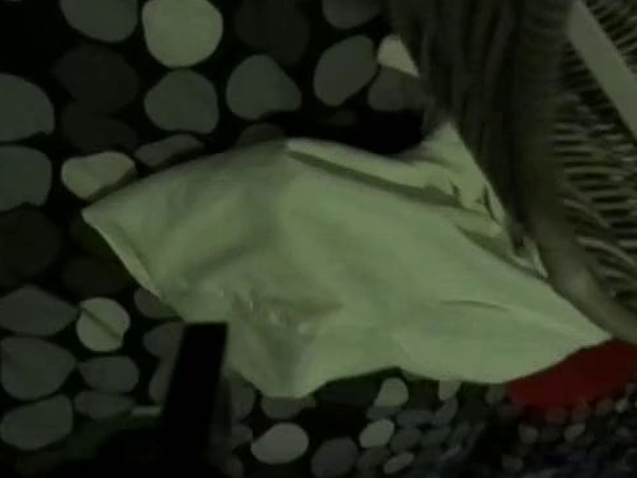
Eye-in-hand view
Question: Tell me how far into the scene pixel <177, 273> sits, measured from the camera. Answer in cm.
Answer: ~52.7 cm

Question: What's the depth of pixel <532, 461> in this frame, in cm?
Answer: ~85.8 cm

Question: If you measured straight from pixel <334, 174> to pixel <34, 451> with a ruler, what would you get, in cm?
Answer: ~27.5 cm

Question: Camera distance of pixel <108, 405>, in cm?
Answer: ~60.5 cm

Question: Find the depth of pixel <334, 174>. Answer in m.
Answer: ~0.509 m

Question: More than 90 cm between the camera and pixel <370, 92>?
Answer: No

